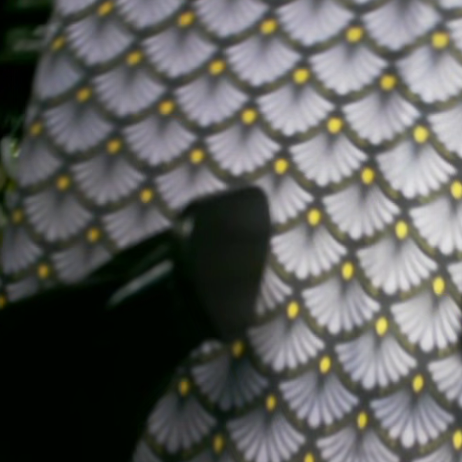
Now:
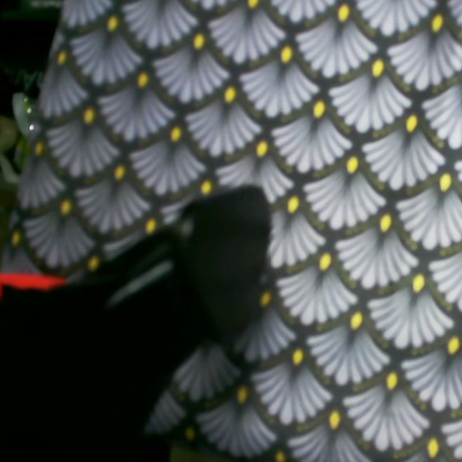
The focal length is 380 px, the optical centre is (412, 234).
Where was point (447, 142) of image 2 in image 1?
[401, 192]
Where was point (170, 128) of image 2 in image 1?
[140, 190]
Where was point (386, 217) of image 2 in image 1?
[348, 265]
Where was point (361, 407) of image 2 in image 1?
[334, 448]
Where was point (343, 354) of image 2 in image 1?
[313, 398]
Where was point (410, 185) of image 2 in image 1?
[369, 234]
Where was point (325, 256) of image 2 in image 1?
[292, 305]
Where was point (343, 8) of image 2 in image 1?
[300, 71]
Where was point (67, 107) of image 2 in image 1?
[43, 174]
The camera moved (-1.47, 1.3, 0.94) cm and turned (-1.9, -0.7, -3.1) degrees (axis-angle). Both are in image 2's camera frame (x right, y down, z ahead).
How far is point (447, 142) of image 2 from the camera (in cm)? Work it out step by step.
In image 1: (401, 192)
Lens distortion: small
Without the rotation = (401, 192) rotated by (1.9, 0.7, 3.1) degrees = (408, 179)
Shift in x = 408 − 447 = -39 px
Pixels from centre = 408 − 412 = -4 px
Depth = (focal length × move right − pixels from centre × move ahead) / shift = (380 × (-1.47) − (-4) × 0.94) / (-39) = (-558.6 − (-3.76)) / (-39) = -554.84 / (-39) = 14.2 cm
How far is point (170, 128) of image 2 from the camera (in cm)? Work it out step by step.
In image 1: (140, 190)
Lens distortion: small
Without the rotation = (140, 190) rotated by (1.9, 0.7, 3.1) degrees = (149, 163)
Shift in y = 163 − 128 = 35 px
Pixels from centre = 163 − 234 = -71 px
Depth = (focal length × move down − pixels from centre × move ahead) / shift = (380 × 1.3 − (-71) × 0.94) / 35 = (494 − (-66.74)) / 35 = 560.74 / 35 = 16.0 cm
